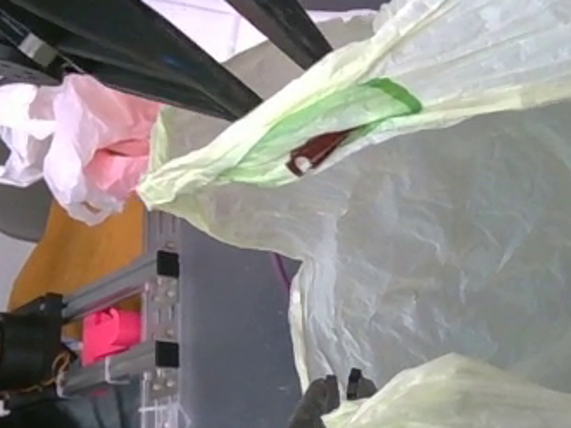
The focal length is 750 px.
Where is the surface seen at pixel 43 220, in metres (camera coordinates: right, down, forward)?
(-0.426, 0.015, 1.379)

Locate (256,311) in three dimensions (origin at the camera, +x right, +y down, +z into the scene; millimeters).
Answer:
(-28, 100, 764)

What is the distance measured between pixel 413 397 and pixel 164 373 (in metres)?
0.794

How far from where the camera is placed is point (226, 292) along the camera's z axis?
0.810 metres

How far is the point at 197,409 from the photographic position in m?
0.810

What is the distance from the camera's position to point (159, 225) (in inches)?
37.06

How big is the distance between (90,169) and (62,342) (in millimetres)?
376

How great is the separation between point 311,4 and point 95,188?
0.969ft

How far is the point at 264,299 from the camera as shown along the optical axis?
75.8 cm

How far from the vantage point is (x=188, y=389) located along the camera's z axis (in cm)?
83.4

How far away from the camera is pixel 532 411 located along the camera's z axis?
0.101 meters

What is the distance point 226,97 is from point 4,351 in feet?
3.015

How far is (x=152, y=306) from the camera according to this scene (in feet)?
2.969

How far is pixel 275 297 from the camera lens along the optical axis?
0.744 meters

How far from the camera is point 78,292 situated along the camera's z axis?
3.425 feet

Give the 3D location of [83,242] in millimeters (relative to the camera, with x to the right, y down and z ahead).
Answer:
(-308, 47, 1188)

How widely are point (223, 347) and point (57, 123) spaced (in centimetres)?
28.2

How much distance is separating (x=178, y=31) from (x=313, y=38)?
0.037 meters
